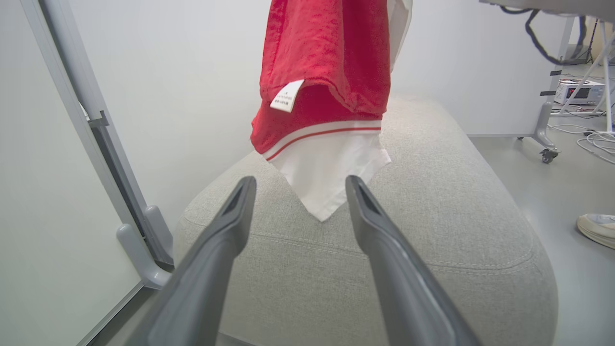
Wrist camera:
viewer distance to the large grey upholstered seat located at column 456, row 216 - 0.28 metres
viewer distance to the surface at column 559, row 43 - 0.90 metres
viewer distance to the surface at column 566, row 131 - 1.26 metres
